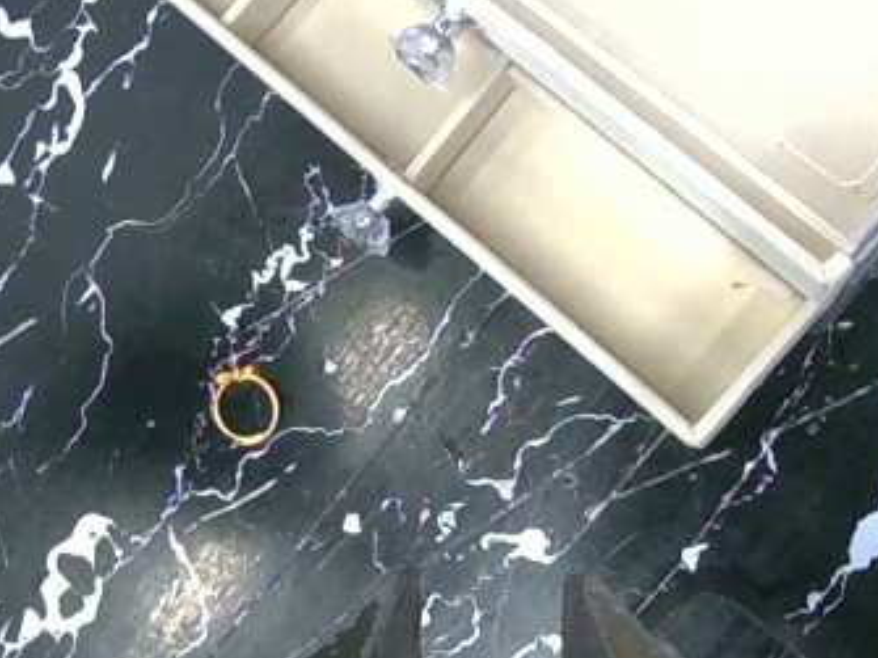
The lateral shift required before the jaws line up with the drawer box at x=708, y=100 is 0.049 m right.
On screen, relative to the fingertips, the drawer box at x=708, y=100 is higher.
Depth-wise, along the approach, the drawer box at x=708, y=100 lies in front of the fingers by 0.130 m.
